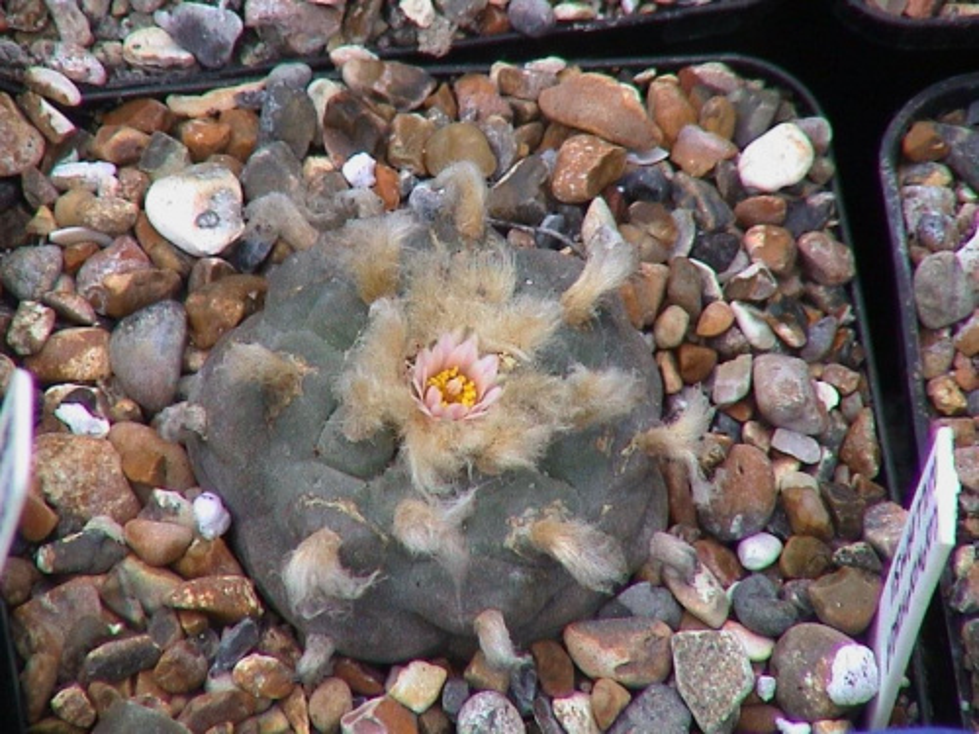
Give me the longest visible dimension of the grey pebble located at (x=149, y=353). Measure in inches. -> 0.7
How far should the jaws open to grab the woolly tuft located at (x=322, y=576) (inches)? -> 0.5
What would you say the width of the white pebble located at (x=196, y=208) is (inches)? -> 0.7
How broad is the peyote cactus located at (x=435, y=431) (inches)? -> 2.8
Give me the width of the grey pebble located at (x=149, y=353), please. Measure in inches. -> 0.5
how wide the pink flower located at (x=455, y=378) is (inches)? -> 0.6
